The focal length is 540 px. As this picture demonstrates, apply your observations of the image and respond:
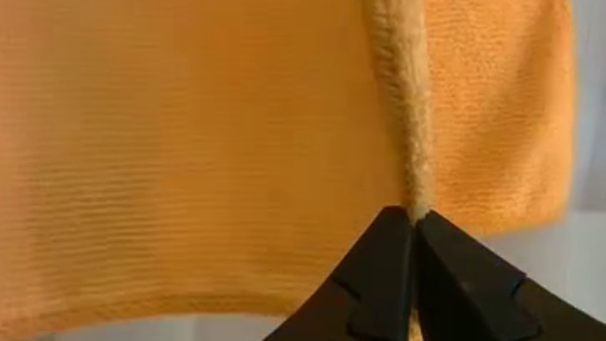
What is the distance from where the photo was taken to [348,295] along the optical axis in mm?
70

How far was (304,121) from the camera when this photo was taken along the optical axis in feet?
0.486

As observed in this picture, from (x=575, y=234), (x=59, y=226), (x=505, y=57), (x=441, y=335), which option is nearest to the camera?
(x=441, y=335)

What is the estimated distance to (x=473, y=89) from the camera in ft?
0.558

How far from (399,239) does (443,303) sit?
0.039ft

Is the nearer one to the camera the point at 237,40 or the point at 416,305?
the point at 416,305

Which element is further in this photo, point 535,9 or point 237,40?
point 535,9

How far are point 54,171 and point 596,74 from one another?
18.3 cm

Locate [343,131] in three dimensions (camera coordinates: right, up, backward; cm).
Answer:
(1.1, 1.1, -14.6)

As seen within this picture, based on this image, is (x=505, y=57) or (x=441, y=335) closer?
(x=441, y=335)

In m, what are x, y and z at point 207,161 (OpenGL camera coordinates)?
(-0.025, 0.003, -0.151)

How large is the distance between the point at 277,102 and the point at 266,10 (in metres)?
0.025

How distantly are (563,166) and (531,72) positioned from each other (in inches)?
1.46

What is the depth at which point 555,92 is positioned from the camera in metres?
0.180

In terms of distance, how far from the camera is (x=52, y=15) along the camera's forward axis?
0.142m

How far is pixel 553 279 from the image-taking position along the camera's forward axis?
19.5 cm

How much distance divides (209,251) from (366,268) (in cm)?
8.1

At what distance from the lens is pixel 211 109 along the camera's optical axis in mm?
150

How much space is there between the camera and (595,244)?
0.198m

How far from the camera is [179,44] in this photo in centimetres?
14.9

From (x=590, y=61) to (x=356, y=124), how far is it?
108 millimetres

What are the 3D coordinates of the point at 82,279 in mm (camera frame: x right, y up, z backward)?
(-55, -27, -146)

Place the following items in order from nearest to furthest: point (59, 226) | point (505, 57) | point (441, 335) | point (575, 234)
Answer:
point (441, 335) → point (59, 226) → point (505, 57) → point (575, 234)
